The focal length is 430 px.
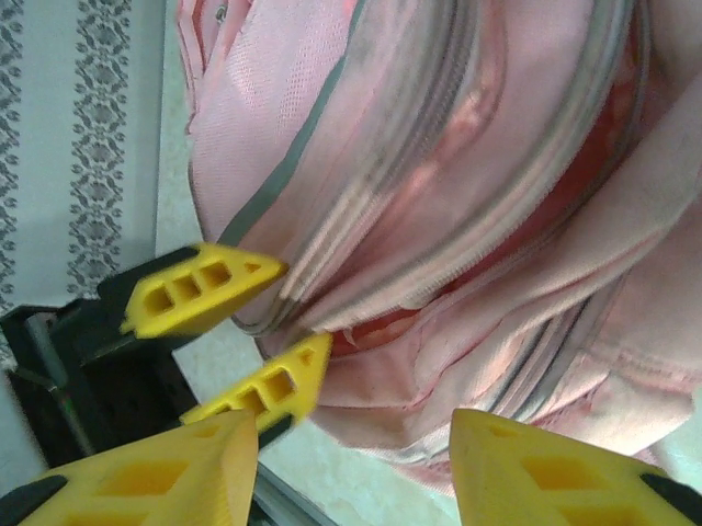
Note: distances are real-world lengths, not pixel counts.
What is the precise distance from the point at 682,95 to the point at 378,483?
0.863 feet

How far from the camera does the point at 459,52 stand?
0.353ft

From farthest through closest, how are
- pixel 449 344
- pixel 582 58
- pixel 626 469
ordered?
pixel 449 344
pixel 582 58
pixel 626 469

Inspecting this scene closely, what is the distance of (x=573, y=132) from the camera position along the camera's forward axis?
0.10 meters

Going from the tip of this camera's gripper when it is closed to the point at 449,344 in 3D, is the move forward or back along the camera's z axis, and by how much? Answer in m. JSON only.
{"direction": "forward", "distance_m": 0.052}

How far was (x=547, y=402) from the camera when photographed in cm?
12.9

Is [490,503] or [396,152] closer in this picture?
[490,503]

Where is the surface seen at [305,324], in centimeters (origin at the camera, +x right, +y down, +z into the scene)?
(-1.9, 2.4, 17.9)

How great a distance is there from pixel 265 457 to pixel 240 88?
31.7 cm

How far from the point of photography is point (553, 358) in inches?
5.02

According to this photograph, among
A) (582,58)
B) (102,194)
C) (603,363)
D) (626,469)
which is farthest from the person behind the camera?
(102,194)

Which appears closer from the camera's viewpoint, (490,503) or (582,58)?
(490,503)

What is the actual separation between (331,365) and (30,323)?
118mm

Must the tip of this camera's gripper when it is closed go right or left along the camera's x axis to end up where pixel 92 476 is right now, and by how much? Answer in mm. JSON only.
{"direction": "left", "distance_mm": 39}

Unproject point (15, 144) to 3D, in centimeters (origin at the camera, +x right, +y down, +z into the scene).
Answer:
(-46.4, -17.1, 59.1)

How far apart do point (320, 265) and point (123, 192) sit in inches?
25.07

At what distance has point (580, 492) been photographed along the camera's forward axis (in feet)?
0.20

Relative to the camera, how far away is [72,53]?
24.67 inches

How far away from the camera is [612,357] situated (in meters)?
0.12

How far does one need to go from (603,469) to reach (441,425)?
0.268 feet

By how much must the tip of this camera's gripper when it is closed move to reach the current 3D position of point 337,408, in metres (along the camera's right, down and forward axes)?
(-0.007, 0.026, 0.094)

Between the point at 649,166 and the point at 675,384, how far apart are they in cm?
6.5

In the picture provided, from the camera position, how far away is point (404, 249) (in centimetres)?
13.0

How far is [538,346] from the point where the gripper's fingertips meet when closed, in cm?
6.6

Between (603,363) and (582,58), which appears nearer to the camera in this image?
(582,58)

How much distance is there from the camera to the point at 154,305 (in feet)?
0.54

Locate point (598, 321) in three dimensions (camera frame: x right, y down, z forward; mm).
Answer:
(72, 16, 125)
